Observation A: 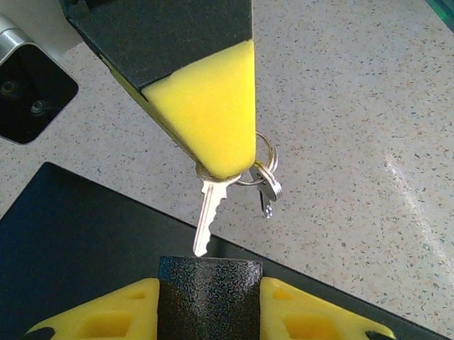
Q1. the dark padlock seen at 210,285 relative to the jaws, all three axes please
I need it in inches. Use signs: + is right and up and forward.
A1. +0.0, +0.4, -0.1

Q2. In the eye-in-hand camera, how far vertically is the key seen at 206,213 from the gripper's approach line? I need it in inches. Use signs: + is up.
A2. +0.8

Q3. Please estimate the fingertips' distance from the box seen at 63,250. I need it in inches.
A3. 2.6

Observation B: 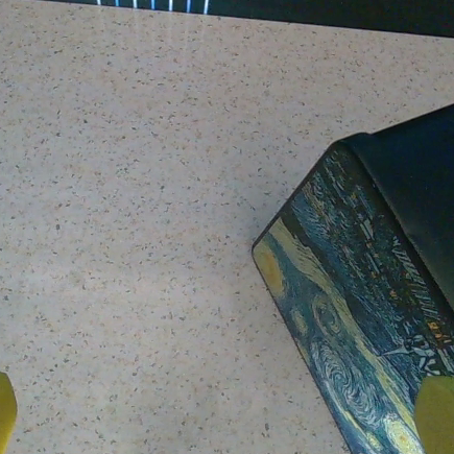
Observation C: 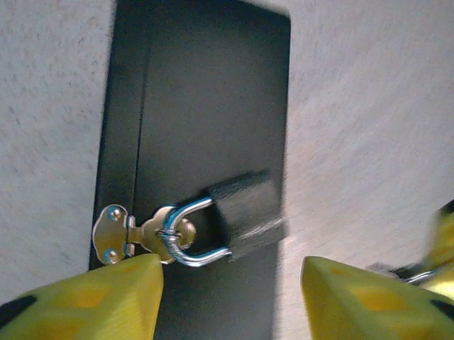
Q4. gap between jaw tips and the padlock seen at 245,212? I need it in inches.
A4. 1.2

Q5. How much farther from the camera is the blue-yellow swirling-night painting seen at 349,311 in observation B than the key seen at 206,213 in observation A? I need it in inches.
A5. 5.7

